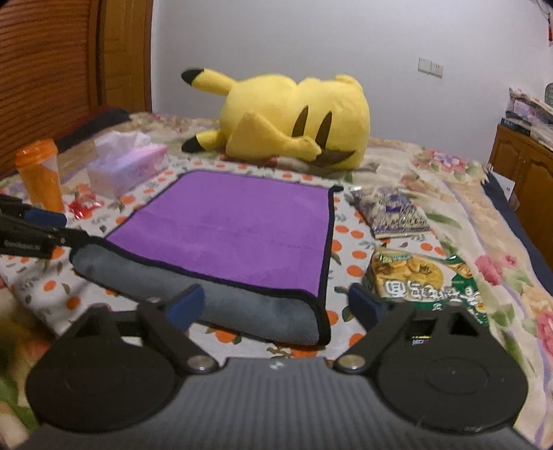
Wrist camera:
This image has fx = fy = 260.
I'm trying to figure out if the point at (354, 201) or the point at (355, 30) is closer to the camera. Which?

The point at (354, 201).

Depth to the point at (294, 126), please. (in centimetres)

57.8 cm.

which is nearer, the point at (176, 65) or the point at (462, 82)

The point at (462, 82).

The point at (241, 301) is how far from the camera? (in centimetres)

23.1 cm.

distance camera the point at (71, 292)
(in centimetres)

22.0 cm.

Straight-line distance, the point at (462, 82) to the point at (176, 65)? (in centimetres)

203.3 cm.

